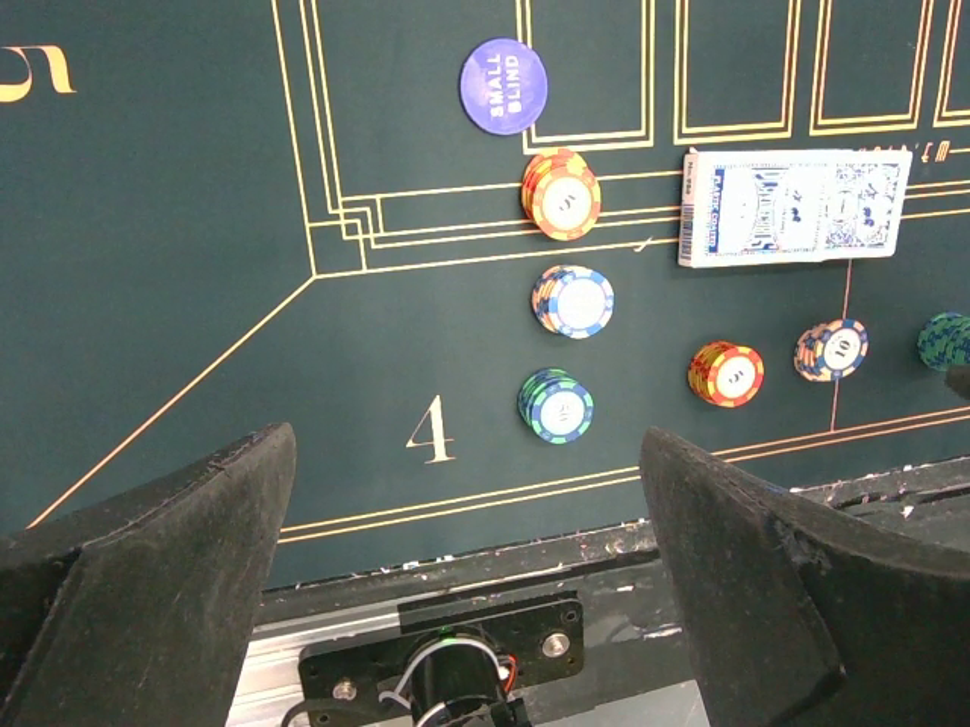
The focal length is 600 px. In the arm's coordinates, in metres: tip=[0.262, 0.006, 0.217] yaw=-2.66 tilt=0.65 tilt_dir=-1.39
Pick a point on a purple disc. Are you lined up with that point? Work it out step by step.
Purple disc: pixel (503, 74)
Where the gripper would land, going straight down: (391, 312)
Gap right in the image ≈ 0.063 m
Gap up in the image ≈ 0.126 m
Image right, in the arm's axes = (cos(yaw), sin(yaw)) = (cos(-2.66), sin(-2.66)) = (-0.886, -0.463)
Image up, in the arm's axes = (-sin(yaw), cos(yaw)) = (0.463, -0.886)
Move = gap right × image right + gap up × image up = 0.063 × (-0.886, -0.463) + 0.126 × (0.463, -0.886) = (0.003, -0.141) m
New position = tip + move = (0.262, 0.006) + (0.003, -0.141) = (0.265, -0.135) m
Length of the move = √(0.003² + (-0.141)²) = 0.141 m
Lined up (within 0.02 m)? 0.141 ≥ 0.02, so no
